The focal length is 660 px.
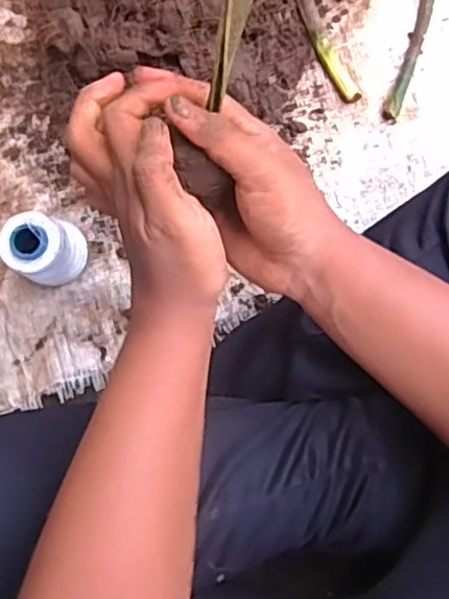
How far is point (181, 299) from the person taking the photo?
1.264ft

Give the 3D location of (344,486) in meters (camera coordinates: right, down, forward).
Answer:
(0.082, 0.124, 0.473)

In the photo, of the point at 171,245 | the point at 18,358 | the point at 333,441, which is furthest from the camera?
the point at 18,358

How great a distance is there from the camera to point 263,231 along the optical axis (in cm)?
39.3

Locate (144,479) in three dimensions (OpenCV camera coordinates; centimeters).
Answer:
(-4.3, 9.4, 37.4)

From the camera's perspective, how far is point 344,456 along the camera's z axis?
47.3cm

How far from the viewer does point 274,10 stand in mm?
596

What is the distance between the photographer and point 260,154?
0.375 m

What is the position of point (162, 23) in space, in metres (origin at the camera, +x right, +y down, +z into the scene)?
(-0.054, -0.239, 0.545)

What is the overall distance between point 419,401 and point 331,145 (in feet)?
0.950

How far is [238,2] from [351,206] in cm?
30.4

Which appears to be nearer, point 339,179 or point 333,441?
point 333,441

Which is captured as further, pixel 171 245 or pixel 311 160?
pixel 311 160

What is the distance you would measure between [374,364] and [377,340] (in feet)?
0.058

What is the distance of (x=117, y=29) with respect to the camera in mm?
536

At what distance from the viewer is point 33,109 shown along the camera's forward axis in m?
0.593

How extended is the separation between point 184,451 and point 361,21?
17.27 inches

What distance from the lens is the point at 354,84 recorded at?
1.978ft

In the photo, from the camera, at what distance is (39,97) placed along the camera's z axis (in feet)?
1.950

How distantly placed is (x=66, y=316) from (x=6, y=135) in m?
0.175

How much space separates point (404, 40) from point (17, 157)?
383 millimetres

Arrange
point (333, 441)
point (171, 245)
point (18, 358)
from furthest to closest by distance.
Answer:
point (18, 358) → point (333, 441) → point (171, 245)
